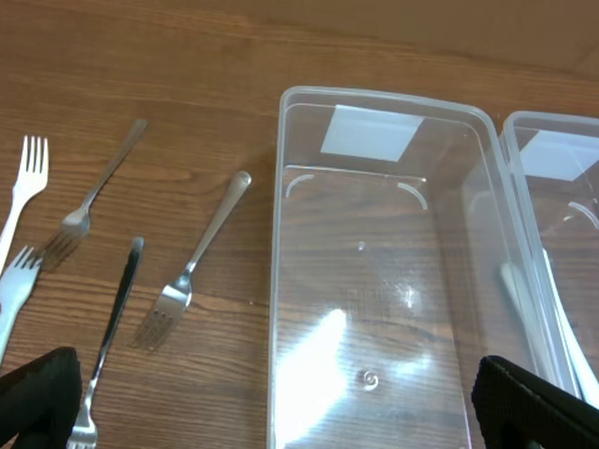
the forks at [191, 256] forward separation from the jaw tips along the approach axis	242 millimeters
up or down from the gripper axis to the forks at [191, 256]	down
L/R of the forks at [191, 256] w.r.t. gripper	left
